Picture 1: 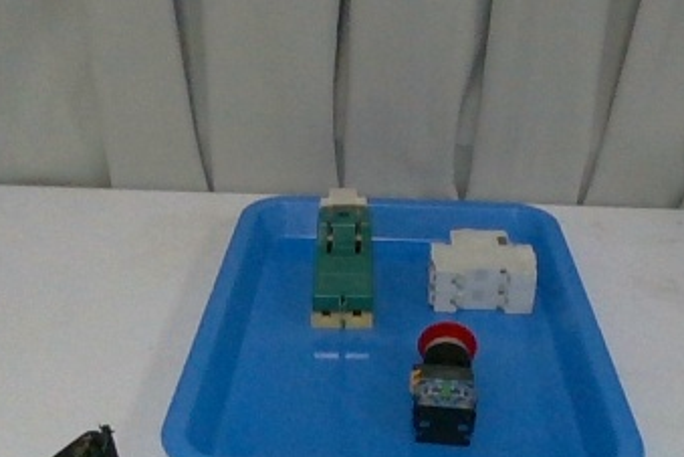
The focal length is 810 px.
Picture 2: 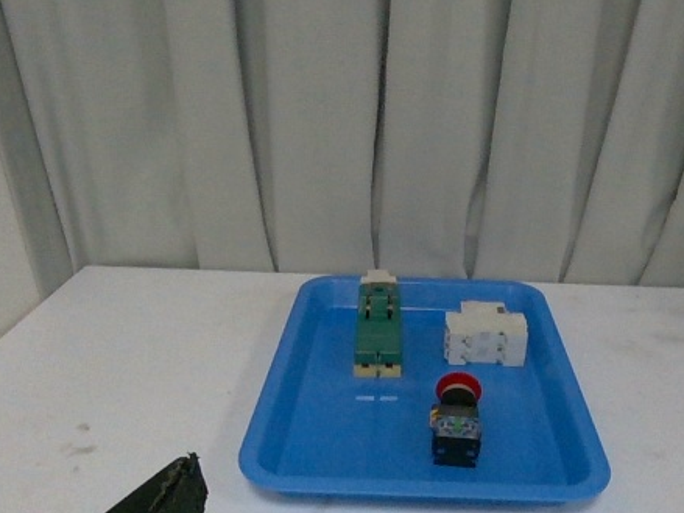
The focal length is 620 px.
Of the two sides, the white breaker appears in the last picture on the right.
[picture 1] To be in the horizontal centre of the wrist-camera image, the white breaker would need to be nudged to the left.
